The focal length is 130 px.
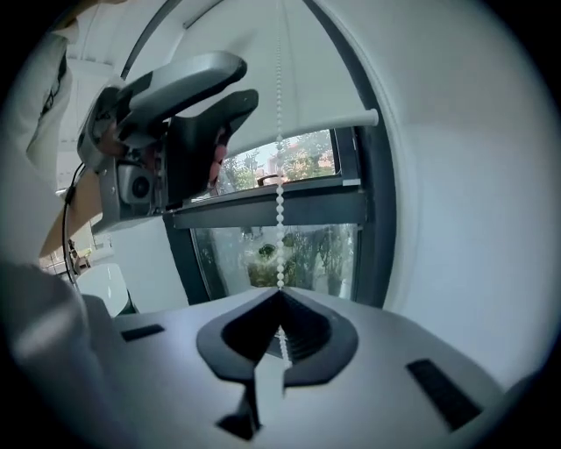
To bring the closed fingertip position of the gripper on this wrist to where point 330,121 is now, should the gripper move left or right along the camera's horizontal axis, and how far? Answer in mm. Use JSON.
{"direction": "right", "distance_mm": 83}

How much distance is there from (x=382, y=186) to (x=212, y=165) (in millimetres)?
232

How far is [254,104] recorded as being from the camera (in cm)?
9.3

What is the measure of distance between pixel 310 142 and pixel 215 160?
447mm

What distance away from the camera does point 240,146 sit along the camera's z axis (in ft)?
0.723

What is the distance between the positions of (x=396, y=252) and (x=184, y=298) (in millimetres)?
825

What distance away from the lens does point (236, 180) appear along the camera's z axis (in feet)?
2.047

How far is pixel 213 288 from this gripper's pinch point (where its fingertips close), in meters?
0.765

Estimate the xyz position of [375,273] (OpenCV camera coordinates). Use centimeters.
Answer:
(17.3, 9.5, 20.0)

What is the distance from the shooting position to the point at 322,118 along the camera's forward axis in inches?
6.55

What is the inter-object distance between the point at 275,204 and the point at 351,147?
0.198 meters

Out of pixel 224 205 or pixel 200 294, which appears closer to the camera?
pixel 224 205

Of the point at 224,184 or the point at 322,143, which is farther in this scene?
the point at 224,184

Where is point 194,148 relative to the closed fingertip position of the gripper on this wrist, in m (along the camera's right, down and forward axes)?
(-0.070, -0.118, -0.010)

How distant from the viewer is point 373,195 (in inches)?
7.35

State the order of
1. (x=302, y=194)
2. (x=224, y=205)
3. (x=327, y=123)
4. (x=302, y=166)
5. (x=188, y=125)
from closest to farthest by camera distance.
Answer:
(x=188, y=125) → (x=327, y=123) → (x=302, y=194) → (x=224, y=205) → (x=302, y=166)

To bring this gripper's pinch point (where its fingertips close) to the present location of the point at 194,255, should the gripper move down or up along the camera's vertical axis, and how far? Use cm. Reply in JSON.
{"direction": "down", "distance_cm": 12.9}

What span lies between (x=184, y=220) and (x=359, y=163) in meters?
0.618

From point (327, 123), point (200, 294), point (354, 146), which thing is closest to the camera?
point (327, 123)

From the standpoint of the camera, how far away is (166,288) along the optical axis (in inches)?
17.63

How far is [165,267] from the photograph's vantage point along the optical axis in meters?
0.461

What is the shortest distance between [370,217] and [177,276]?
772 mm

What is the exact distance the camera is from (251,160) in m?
0.562

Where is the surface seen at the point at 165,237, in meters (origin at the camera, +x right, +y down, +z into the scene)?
(-0.519, 0.073, 0.481)

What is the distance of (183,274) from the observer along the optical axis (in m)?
0.540

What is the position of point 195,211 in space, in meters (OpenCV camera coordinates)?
(-0.313, -0.034, 0.434)

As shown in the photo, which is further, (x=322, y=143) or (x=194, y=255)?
(x=194, y=255)
